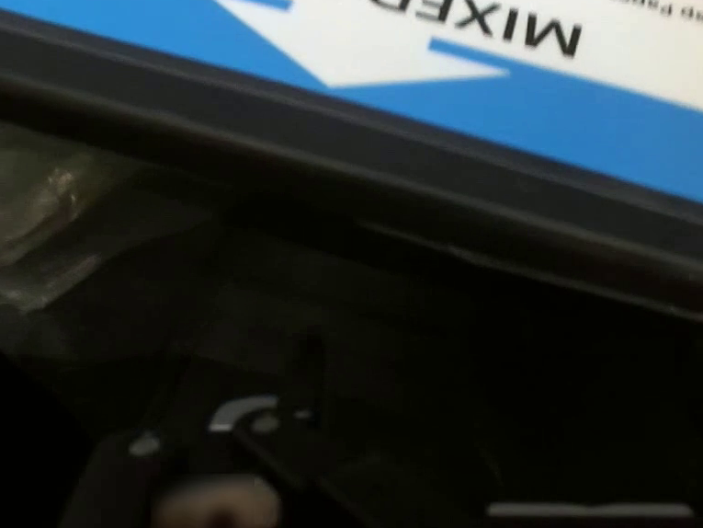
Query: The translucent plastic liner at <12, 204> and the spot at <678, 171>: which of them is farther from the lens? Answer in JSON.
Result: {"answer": "translucent plastic liner at <12, 204>"}
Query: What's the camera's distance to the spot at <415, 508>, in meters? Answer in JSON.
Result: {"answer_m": 0.087}
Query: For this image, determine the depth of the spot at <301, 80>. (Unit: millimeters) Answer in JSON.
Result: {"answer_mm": 201}
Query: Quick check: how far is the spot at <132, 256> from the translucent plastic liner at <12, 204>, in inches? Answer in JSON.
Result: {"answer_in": 3.9}
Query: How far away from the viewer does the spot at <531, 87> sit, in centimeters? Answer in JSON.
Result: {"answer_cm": 20.7}
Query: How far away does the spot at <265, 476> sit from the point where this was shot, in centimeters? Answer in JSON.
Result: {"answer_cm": 10.0}
